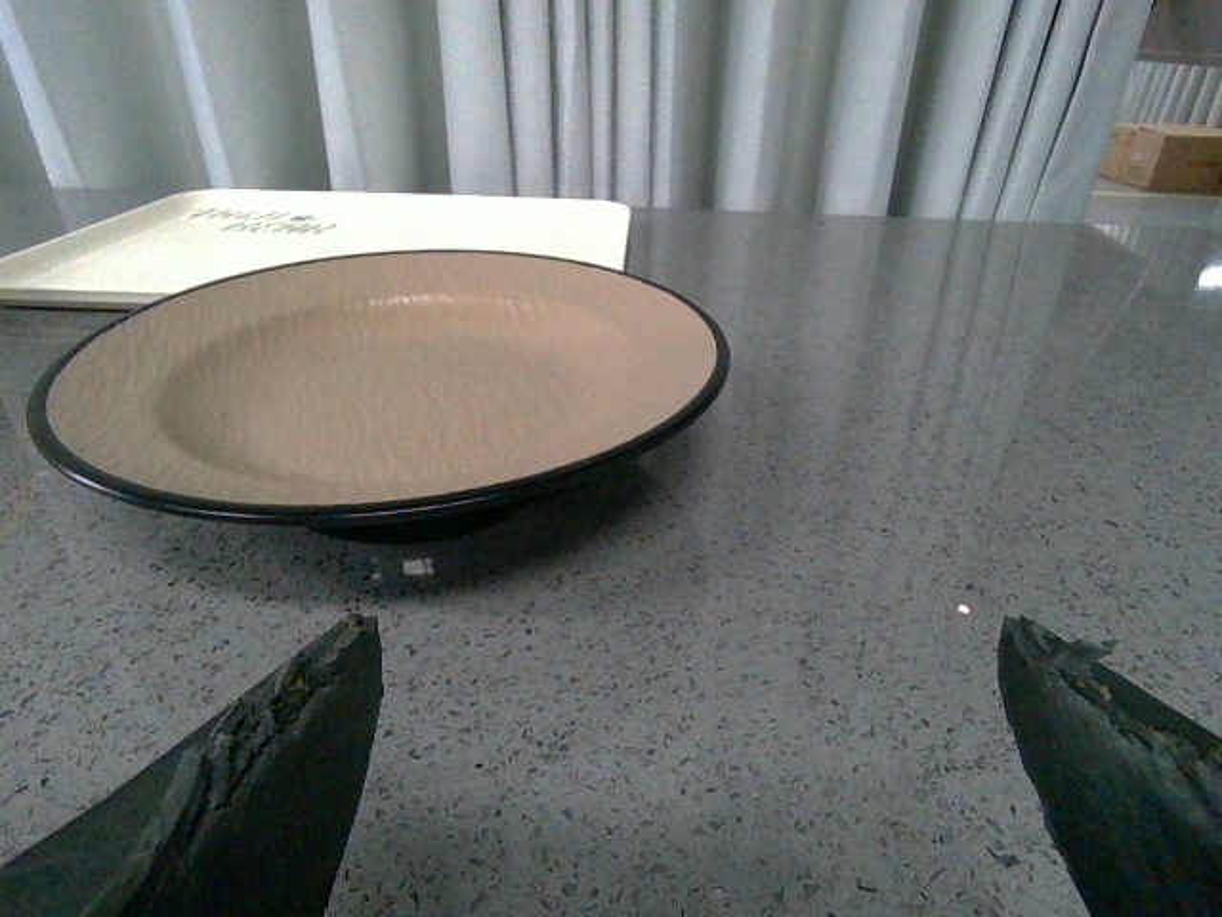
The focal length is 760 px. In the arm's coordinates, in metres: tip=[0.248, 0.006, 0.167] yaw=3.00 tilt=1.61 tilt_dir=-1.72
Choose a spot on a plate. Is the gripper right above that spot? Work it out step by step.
Plate: pixel (384, 373)
Spot straight below the gripper: below the picture
Gap right in the picture ≈ -0.101 m
Gap up in the picture ≈ 0.211 m
Picture right, in the arm's axes = (cos(yaw), sin(yaw)) = (cos(3.00), sin(3.00)) = (-0.990, 0.141)
Picture up, in the arm's axes = (-sin(yaw), cos(yaw)) = (-0.141, -0.990)
Move = gap right × picture right + gap up × picture up = -0.101 × (-0.990, 0.141) + 0.211 × (-0.141, -0.990) = (0.070, -0.223) m
New position = tip + move = (0.248, 0.006) + (0.070, -0.223) = (0.318, -0.217) m
Distance to move = √(0.070² + (-0.223)²) = 0.234 m
Lined up (within 0.02 m)? 0.234 ≥ 0.02, so no
